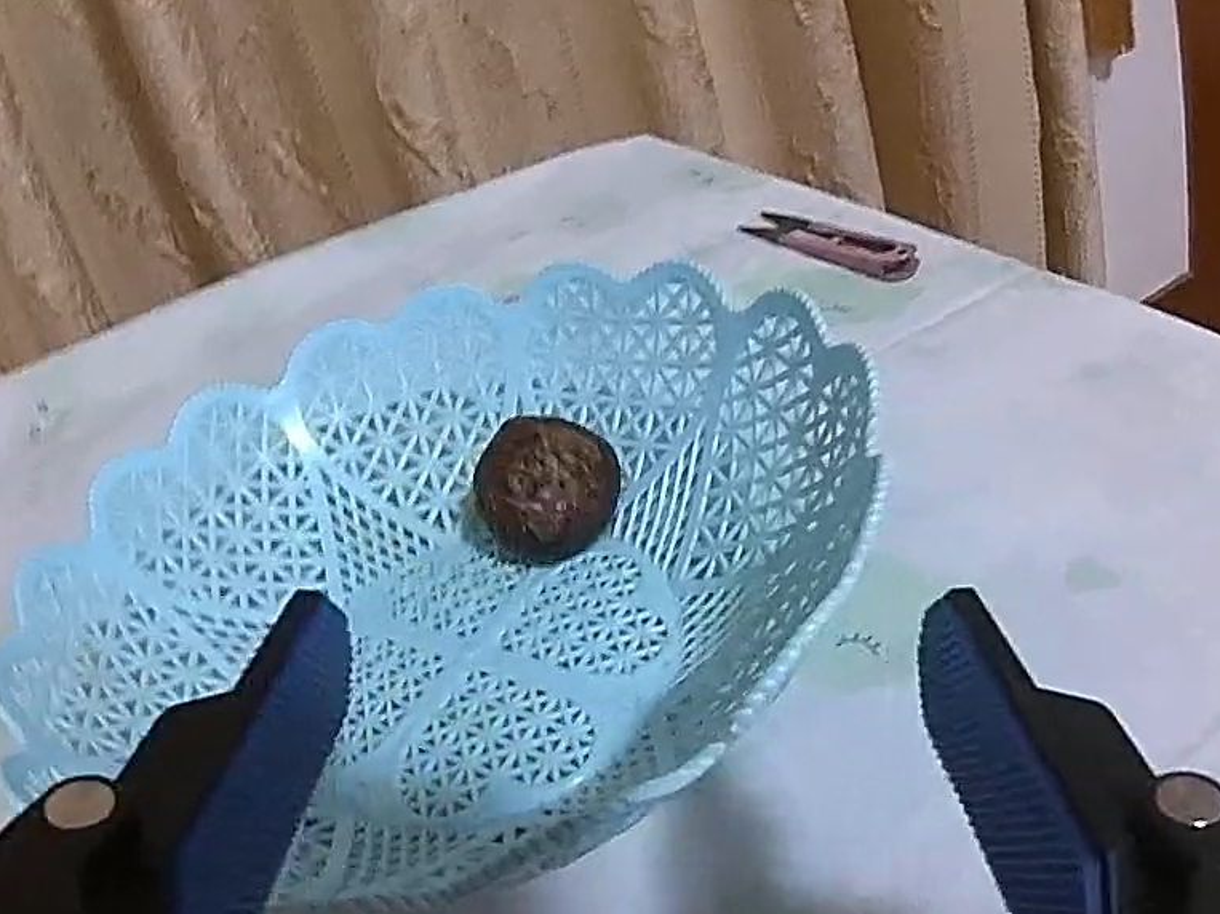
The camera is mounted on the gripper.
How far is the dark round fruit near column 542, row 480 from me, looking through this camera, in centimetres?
25.8 centimetres
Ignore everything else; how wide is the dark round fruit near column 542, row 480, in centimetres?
3.9 centimetres
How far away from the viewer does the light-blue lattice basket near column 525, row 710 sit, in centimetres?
21.4 centimetres
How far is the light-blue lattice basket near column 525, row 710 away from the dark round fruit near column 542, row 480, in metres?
0.065 metres
